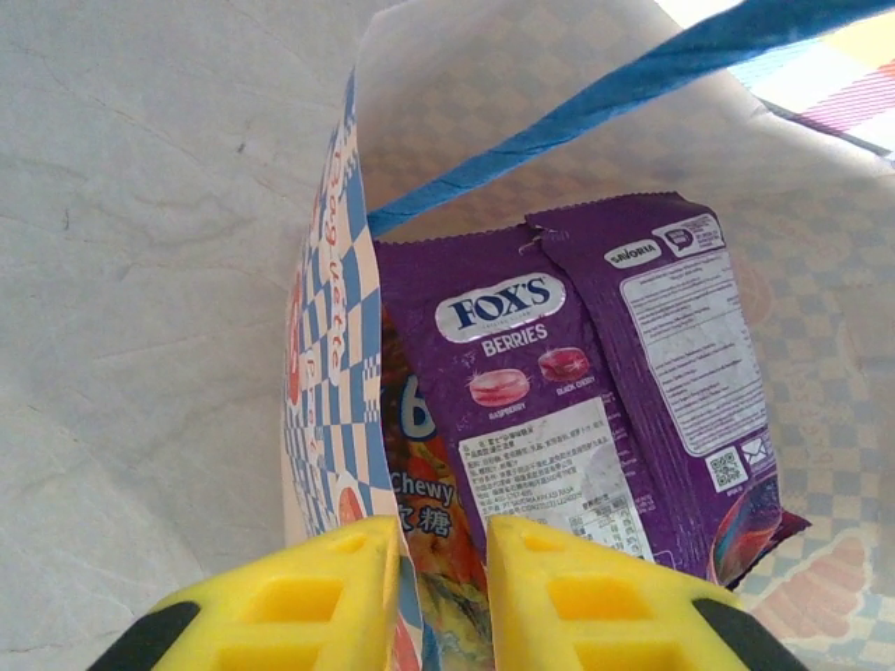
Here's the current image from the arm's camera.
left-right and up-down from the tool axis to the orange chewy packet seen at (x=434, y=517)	left by 3 millimeters, down by 96 millimeters
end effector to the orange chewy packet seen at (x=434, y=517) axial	105 millimeters
